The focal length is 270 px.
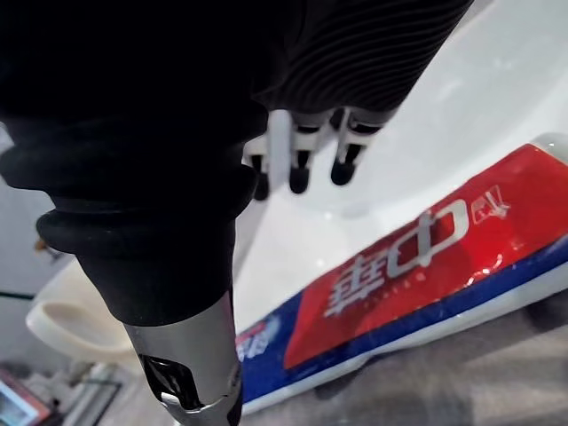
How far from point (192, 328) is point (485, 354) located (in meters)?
0.10

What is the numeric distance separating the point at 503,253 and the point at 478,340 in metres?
0.04

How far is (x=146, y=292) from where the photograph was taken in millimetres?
68

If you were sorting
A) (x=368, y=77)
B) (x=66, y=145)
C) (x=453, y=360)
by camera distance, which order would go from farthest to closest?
(x=453, y=360) → (x=368, y=77) → (x=66, y=145)

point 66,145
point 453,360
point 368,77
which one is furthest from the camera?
point 453,360

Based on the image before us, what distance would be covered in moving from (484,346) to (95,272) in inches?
5.21

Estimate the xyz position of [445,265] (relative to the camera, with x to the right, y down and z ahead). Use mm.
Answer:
(69, 18, 109)

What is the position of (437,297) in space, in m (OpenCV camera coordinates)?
(0.062, 0.029, 0.103)

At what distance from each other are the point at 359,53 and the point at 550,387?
0.373 ft

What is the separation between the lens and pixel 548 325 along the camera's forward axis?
90 mm

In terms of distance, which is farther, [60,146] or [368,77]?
[368,77]

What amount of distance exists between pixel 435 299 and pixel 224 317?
8.1 cm

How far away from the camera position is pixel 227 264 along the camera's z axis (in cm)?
7.8

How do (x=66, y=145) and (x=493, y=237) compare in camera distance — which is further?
(x=493, y=237)

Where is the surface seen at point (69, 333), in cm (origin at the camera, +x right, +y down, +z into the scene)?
(-18.1, 9.6, 22.9)

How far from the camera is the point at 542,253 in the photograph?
8.7 cm

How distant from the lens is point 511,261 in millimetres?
92

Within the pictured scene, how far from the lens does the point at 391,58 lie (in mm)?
69

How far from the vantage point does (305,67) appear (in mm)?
67

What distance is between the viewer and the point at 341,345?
0.401 feet

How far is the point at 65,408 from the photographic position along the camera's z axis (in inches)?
25.35

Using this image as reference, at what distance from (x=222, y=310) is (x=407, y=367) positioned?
0.279 feet

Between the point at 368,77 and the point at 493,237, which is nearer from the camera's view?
the point at 368,77
